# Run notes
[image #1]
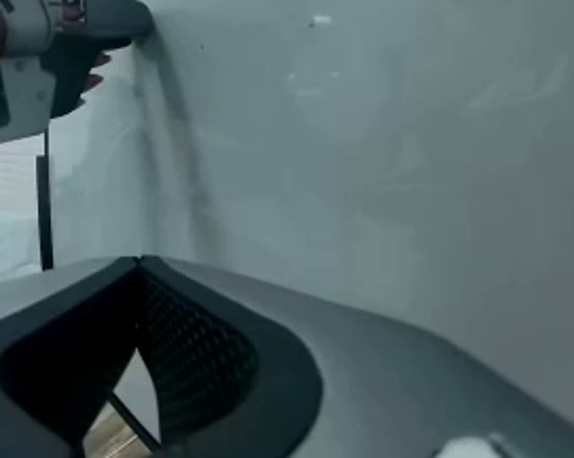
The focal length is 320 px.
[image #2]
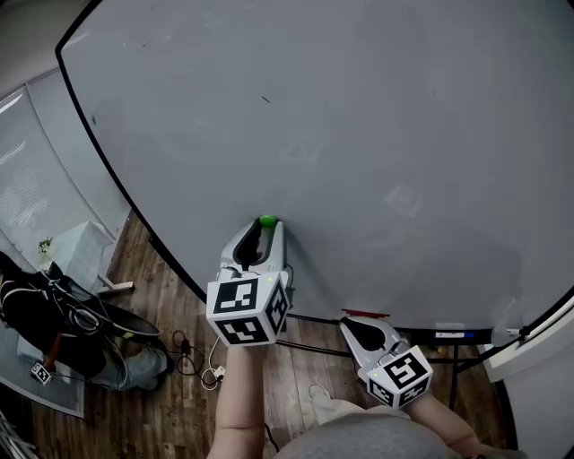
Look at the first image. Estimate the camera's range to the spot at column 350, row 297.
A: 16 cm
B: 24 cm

A

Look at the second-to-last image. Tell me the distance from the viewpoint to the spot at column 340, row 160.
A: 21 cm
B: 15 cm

B

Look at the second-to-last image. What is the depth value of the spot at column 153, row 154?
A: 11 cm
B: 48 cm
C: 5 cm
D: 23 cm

D

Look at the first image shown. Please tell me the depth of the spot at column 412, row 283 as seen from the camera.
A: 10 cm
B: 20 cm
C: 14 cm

C

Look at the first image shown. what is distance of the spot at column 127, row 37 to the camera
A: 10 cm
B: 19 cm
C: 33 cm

B

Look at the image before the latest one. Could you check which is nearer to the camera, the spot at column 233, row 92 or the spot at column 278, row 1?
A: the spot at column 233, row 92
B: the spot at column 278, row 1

B

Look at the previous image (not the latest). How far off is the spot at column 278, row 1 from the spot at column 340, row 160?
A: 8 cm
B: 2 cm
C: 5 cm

A

